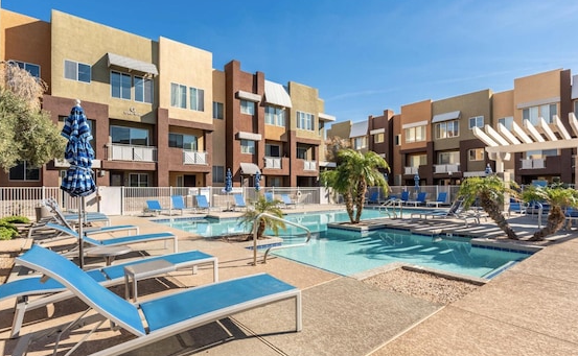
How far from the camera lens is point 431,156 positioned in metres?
34.4

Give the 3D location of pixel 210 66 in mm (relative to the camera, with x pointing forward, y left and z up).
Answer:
(25821, 6410, 9172)

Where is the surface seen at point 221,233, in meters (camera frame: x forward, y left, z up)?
(12.45, 2.66, -2.17)

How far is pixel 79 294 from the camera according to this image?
2278 millimetres

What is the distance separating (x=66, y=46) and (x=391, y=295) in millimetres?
23151

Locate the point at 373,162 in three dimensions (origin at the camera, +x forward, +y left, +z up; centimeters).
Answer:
(1322, -358, 67)

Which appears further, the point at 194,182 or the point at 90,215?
the point at 194,182

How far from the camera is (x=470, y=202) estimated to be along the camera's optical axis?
9252mm

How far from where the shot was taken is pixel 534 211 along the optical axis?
53.5ft

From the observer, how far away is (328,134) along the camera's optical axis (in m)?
48.9

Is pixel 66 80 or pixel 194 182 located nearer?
pixel 66 80

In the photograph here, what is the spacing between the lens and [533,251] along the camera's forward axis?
803cm

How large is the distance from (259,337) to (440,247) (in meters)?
8.20

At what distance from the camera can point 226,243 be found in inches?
327

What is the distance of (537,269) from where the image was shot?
5441 mm

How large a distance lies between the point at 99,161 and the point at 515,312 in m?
21.4

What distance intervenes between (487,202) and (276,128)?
22.3 meters

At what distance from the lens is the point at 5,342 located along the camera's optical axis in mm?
3187

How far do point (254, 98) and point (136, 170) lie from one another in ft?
36.3

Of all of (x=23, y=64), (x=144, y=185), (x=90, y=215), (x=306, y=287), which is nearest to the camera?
(x=306, y=287)

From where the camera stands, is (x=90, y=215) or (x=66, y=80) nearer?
(x=90, y=215)

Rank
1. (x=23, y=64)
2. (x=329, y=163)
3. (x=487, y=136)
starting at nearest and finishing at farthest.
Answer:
(x=487, y=136) → (x=23, y=64) → (x=329, y=163)

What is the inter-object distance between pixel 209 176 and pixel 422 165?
78.7ft
